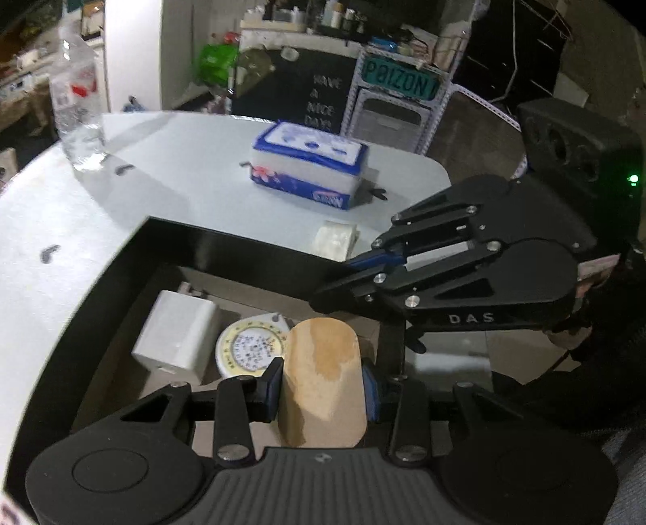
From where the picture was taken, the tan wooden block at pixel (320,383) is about 5.1 in away.
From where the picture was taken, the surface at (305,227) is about 11.6 in away.
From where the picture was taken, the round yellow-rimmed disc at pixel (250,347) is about 7.3 in away.
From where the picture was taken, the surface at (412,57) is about 39.3 in away.
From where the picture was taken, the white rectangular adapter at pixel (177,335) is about 6.7 in away.
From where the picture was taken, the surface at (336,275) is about 7.2 in away.
